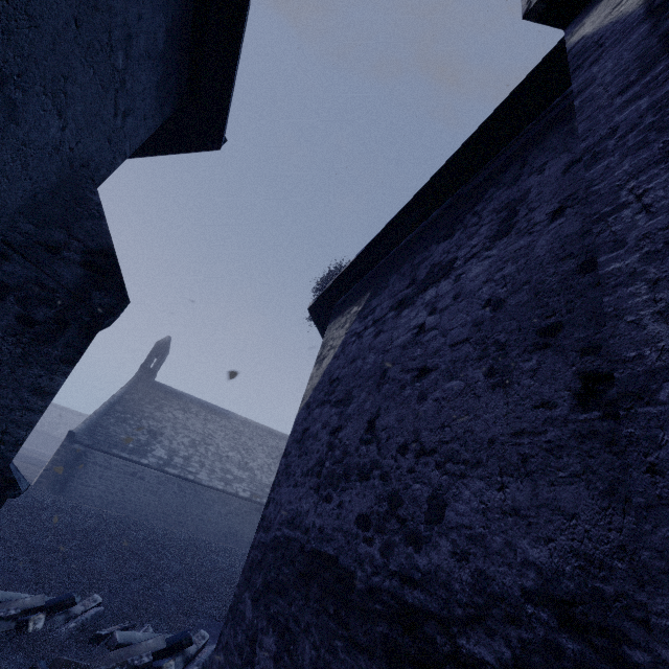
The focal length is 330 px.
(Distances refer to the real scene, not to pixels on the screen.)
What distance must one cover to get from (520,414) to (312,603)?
9.69 feet

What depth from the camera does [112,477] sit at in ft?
66.6

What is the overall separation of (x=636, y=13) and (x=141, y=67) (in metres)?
4.40

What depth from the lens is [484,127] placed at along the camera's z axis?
3865mm

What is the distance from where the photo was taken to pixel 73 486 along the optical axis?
19.4m

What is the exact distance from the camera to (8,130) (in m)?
2.52

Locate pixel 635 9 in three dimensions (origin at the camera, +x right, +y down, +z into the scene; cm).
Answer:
(199, -215, 221)

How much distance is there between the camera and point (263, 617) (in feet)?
13.9

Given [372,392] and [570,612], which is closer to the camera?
[570,612]

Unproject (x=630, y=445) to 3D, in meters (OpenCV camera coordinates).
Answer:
(1.01, 0.38, 1.15)

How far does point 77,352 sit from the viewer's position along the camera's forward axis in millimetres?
3215

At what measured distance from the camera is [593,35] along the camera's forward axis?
252 cm

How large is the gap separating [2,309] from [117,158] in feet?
7.39

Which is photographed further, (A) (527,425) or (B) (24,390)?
(B) (24,390)

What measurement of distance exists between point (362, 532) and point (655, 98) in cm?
382

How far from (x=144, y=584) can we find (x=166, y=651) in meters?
4.64

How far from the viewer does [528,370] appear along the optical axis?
2.51m

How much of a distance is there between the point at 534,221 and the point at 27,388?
484 cm

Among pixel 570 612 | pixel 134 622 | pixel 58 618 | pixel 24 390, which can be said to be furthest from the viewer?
pixel 134 622

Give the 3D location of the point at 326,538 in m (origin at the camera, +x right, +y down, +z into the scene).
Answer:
(-0.09, 2.32, 3.80)

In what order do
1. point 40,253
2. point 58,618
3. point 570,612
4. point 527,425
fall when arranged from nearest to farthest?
point 570,612, point 527,425, point 40,253, point 58,618

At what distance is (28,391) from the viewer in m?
2.92

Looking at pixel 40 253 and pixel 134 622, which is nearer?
pixel 40 253
